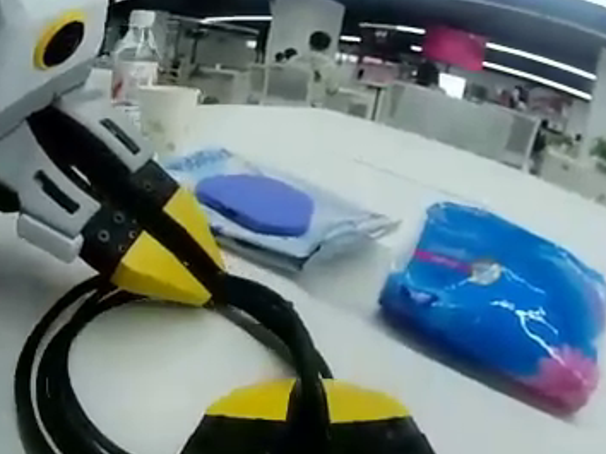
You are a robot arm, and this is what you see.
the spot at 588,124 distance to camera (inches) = 157.9
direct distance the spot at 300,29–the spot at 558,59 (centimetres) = 367.8
